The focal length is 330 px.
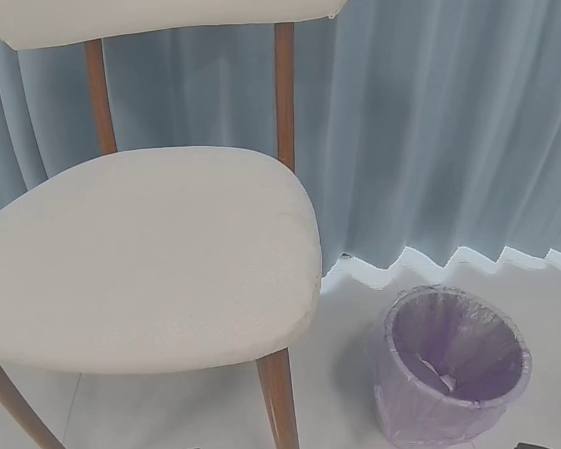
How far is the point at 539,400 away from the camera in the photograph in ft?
1.73

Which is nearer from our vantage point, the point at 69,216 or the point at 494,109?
the point at 69,216

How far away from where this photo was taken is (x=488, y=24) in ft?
2.03

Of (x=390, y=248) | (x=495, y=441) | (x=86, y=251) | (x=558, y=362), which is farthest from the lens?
(x=390, y=248)

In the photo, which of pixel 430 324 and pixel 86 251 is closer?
pixel 86 251

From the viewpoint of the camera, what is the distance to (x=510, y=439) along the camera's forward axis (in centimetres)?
47.1

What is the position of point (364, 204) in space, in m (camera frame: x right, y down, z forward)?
(0.223, -0.057, 0.874)

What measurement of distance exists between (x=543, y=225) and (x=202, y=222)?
111.7 centimetres

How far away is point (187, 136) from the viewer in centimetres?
73.5

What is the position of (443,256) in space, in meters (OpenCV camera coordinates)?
(0.510, 0.089, 0.957)

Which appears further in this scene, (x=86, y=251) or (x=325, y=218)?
(x=325, y=218)

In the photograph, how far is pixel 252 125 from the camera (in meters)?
0.70

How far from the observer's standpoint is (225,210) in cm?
34.1

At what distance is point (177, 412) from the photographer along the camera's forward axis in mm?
644

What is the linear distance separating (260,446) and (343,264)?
61.3 centimetres

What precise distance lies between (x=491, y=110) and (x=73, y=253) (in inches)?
33.83

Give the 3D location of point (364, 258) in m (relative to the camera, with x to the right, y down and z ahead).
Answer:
(0.261, 0.102, 1.009)

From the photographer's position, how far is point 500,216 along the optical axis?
90.3 centimetres

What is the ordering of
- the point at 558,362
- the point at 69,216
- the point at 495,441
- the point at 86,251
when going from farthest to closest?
the point at 558,362 > the point at 495,441 > the point at 69,216 > the point at 86,251

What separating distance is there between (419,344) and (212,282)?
0.50 m

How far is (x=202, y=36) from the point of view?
24.02 inches

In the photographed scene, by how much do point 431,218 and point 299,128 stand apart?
0.47 m

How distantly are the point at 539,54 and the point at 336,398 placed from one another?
975 millimetres
